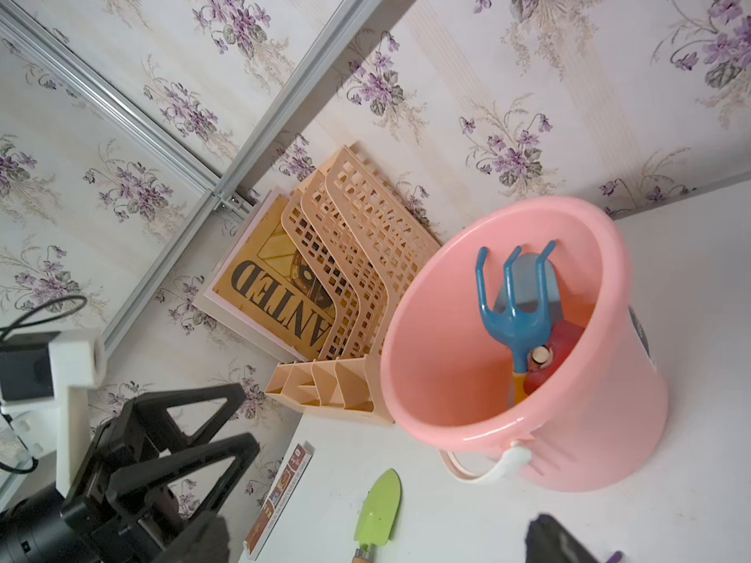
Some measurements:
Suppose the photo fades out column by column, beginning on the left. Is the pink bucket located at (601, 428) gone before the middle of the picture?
no

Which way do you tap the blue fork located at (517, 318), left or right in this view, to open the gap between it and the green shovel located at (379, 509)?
right

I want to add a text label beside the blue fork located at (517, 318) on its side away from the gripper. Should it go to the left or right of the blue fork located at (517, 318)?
right

